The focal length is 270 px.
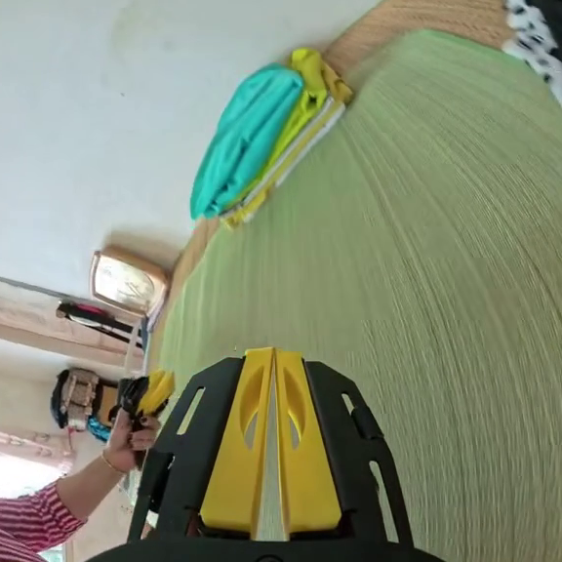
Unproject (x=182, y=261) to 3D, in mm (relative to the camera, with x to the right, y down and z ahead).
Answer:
(-394, -90, 1073)

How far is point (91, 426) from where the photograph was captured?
186.6 cm

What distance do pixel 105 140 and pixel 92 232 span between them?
426 millimetres

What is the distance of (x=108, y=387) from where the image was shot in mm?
2118

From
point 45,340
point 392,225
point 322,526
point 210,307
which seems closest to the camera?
point 322,526

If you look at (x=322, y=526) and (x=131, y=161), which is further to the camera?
(x=131, y=161)

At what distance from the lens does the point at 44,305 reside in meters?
1.320

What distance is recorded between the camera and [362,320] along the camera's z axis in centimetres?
23.5

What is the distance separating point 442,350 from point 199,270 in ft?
2.374

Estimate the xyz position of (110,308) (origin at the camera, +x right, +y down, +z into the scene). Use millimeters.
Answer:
(-962, 108, 1359)

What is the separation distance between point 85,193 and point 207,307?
0.705m

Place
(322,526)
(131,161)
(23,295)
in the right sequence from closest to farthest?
(322,526), (131,161), (23,295)

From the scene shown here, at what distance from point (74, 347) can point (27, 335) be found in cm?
44.4

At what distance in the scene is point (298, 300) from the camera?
1.082 ft

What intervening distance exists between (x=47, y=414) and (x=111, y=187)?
9.087ft

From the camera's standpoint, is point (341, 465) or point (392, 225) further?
point (392, 225)

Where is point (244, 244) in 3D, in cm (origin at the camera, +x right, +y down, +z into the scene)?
(-7.2, -7.5, 55.0)

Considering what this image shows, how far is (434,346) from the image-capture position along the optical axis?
0.172 meters

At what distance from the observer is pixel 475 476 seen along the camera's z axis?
11.0cm

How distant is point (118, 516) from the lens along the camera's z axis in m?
1.754

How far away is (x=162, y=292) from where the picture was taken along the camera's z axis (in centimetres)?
116.9

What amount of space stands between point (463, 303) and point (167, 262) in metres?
1.182

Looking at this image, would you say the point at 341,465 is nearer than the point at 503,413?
Yes
